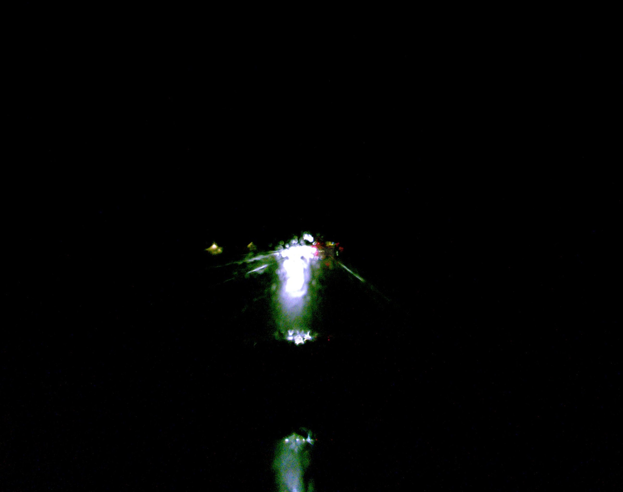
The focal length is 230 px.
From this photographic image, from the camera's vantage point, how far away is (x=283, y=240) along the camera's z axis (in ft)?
255

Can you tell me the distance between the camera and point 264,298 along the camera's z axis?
662 cm

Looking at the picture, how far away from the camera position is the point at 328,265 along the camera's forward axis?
87.2 ft

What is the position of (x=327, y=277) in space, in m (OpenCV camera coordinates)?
(0.55, 1.50, 10.61)

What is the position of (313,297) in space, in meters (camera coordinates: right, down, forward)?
(-0.08, 1.54, 6.95)

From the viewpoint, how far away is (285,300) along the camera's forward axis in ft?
22.4

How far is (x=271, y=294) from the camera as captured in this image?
7180 mm

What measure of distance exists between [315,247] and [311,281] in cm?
1684

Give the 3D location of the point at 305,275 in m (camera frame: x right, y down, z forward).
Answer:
(-0.52, 1.50, 11.62)

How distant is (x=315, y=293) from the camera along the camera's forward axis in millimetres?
7327

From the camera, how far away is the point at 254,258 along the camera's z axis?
2756 centimetres

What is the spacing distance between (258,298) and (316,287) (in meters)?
2.29

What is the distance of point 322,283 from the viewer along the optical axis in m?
8.74

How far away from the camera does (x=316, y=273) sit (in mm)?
12552
